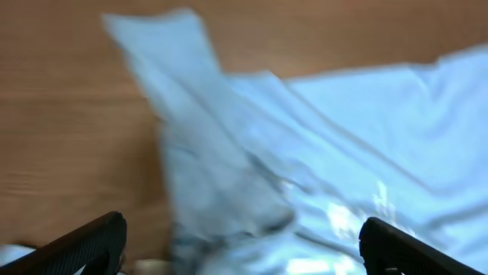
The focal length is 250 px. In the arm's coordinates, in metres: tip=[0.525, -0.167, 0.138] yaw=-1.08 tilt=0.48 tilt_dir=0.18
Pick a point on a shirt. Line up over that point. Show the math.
Shirt: at (229, 176)
Where the gripper would land: (221, 173)
Gap right in the picture: about 0.008 m
Gap up in the picture: about -0.003 m
Picture right, in the arm's axes = (cos(yaw), sin(yaw)) = (cos(-1.08), sin(-1.08)) = (0.471, -0.882)
Picture up, in the arm's axes = (-sin(yaw), cos(yaw)) = (0.882, 0.471)
Move = gap right * picture right + gap up * picture up = 0.008 * (0.471, -0.882) + (-0.003) * (0.882, 0.471) = (0.001, -0.008) m
Target = tip + move = (0.525, -0.167) + (0.001, -0.008) = (0.526, -0.175) m
Length of the move = sqrt(0.001^2 + (-0.008)^2) = 0.008 m
Lined up to begin with (within 0.02 m)? 0.008 < 0.02, so yes
